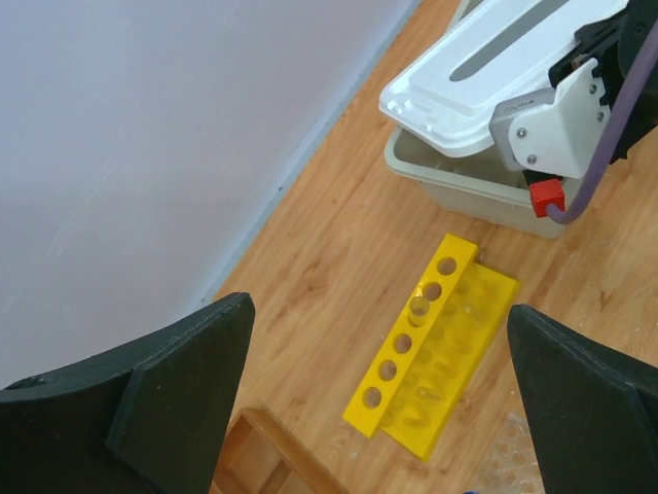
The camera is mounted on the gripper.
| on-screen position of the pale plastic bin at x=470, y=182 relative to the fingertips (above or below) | above |
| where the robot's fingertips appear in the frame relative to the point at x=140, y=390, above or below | above |
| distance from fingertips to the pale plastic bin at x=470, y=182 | 32 cm |
